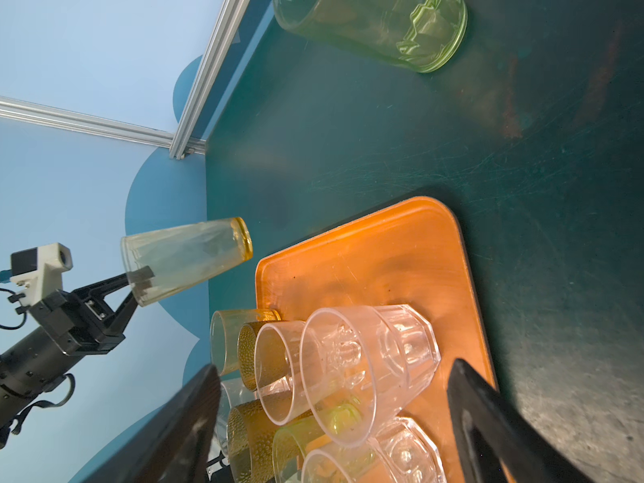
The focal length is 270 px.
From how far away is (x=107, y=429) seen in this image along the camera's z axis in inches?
26.58

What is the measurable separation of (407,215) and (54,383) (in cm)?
42.9

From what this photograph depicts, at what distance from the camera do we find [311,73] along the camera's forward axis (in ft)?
1.276

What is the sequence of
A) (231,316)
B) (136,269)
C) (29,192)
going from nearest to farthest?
1. (136,269)
2. (231,316)
3. (29,192)

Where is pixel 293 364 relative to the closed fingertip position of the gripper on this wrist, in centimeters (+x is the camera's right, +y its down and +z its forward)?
(-2.5, 5.6, 14.8)

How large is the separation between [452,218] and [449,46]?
0.440ft

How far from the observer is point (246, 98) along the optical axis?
1.947 ft

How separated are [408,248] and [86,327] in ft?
1.212

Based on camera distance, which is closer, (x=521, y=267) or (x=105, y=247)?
(x=521, y=267)

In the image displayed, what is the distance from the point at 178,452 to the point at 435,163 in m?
0.240

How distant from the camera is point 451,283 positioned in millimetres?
221

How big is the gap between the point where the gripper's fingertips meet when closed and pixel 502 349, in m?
0.163

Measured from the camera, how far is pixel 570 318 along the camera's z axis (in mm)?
166

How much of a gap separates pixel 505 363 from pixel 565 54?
0.641ft

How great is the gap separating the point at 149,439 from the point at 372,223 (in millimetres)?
247

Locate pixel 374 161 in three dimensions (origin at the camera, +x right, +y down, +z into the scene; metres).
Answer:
(0.057, -0.083, 0.292)

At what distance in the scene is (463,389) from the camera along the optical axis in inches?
3.43

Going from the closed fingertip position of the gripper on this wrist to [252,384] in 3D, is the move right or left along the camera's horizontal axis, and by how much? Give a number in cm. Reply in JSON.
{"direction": "left", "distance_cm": 8.5}

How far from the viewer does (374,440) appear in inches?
8.61

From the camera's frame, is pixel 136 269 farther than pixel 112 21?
No

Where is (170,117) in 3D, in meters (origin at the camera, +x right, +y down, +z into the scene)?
(-0.425, -0.329, 0.753)

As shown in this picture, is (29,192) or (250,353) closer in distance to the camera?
(250,353)

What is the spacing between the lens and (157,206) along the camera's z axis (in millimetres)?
791

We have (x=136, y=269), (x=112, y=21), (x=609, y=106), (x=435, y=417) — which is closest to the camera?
(x=609, y=106)

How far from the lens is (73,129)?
70.5cm

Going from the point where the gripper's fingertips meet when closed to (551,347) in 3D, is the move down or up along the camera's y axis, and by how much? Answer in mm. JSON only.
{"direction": "down", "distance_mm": 19}

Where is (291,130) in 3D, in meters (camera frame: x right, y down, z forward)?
(-0.049, -0.170, 0.432)
